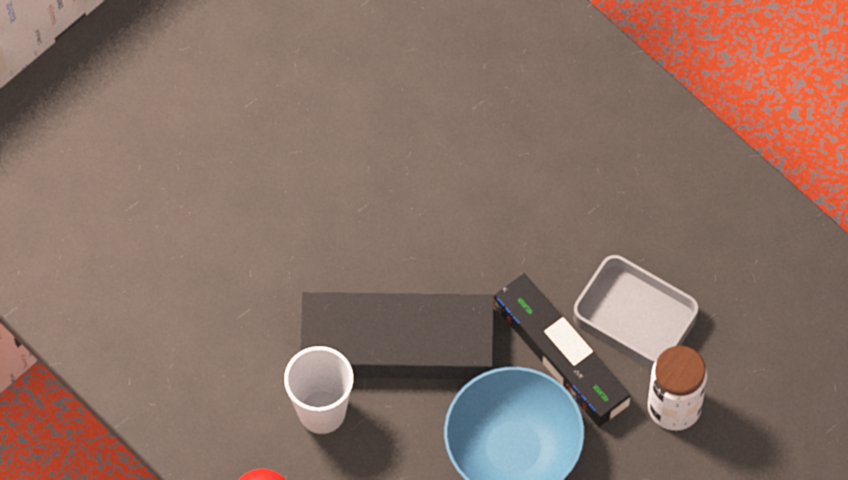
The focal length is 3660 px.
Question: I want to know how far the cup @ x=319, y=388 is from the camera.
Answer: ~4.28 m.

Question: How far away does the jar @ x=677, y=388 sit from the point where this was shot?
Answer: ~4.15 m.

Question: What's the length of the vector from the box @ x=402, y=333 to the cup @ x=319, y=388?
Answer: ~0.12 m.

Question: Less than 2 m between the lens and the box @ x=402, y=333?
Answer: No.

